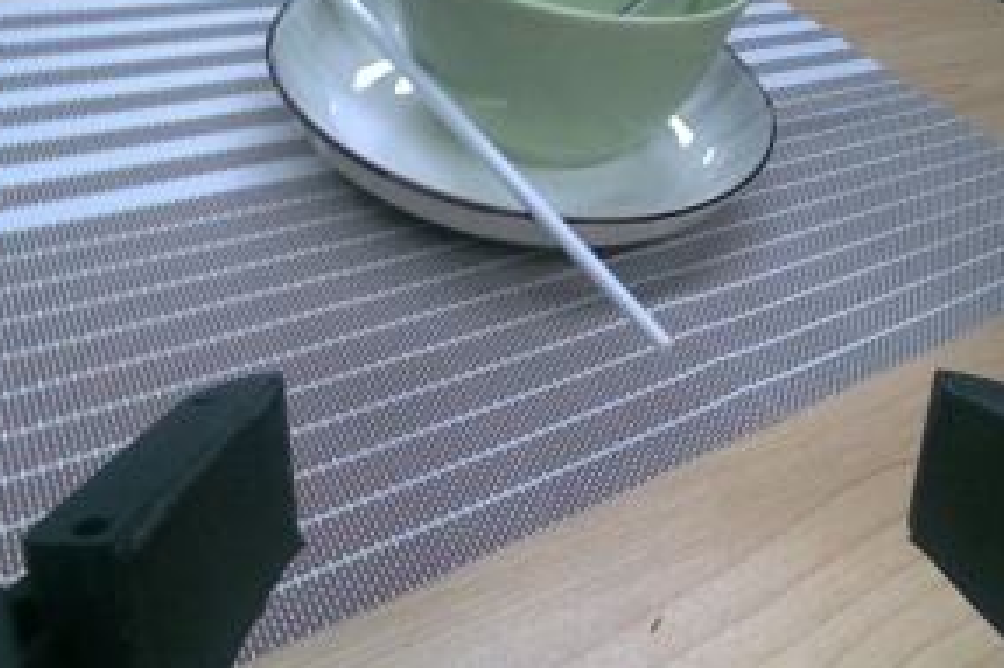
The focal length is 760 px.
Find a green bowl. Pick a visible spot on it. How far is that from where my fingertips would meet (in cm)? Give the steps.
Where the fingertips would meet: at (587, 417), depth ≈ 11.4 cm
Green bowl: at (568, 78), depth ≈ 22.3 cm
Ahead = object depth - fingertip depth = 22.3 - 11.4 = 10.9 cm
Right of the fingertips ≈ 0.4 cm
Down from the fingertips ≈ -9.3 cm
Straight-line distance = √(ahead² + right² + down²) = √(10.9² + 0.4² + (-9.3)²) = 14.3 cm
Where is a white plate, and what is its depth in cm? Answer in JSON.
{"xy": [676, 183], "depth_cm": 27.5}
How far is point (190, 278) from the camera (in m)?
0.220
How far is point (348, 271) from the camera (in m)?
0.232
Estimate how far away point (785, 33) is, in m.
0.402
